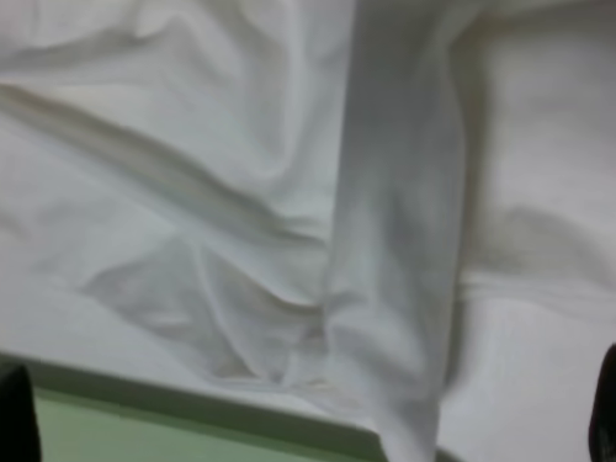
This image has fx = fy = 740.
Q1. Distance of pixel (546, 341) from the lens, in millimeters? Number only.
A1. 265

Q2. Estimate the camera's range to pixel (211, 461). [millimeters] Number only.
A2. 300

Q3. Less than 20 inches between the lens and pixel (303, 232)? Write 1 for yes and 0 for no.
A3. 1

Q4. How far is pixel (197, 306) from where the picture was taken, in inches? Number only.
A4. 11.1

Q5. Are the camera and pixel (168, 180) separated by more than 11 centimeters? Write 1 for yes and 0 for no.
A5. 1

